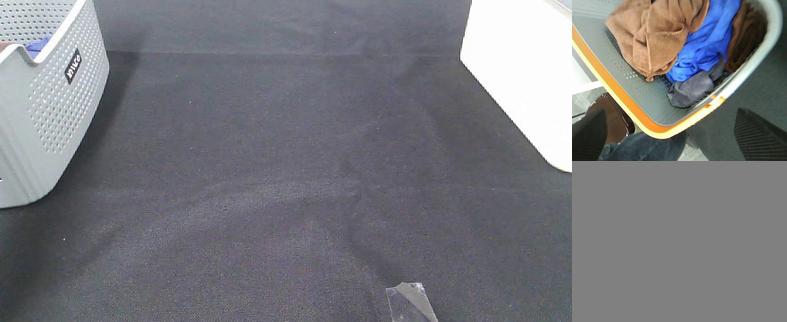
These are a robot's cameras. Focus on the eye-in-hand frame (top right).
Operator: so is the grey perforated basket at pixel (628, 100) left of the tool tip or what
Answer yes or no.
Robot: yes
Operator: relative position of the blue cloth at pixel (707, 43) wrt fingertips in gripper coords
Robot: 2.6 inches to the right, 0.6 inches up, 8.0 inches forward
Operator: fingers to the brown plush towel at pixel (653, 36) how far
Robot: 8.5 inches
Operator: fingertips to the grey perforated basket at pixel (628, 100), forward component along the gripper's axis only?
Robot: 6.4 inches
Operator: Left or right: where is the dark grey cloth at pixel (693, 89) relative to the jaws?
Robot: right
